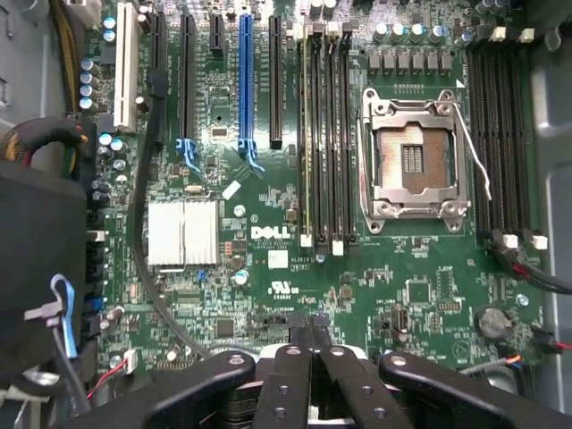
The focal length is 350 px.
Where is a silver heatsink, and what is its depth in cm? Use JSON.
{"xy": [182, 231], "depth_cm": 23.1}
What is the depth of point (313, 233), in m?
0.239
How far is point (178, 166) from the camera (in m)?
0.242
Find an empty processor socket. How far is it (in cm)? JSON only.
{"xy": [416, 160], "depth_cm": 24.7}
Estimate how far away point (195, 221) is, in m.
0.231
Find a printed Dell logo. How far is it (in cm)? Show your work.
Location: (269, 231)
Edges: (250, 232), (287, 232)
Size in the image = 287 − 250 = 37 px
True size ≈ 2.5 cm
Depth = focal length × true size ÷ size in the image = 350 × 2.5 ÷ 37 = 23.6 cm
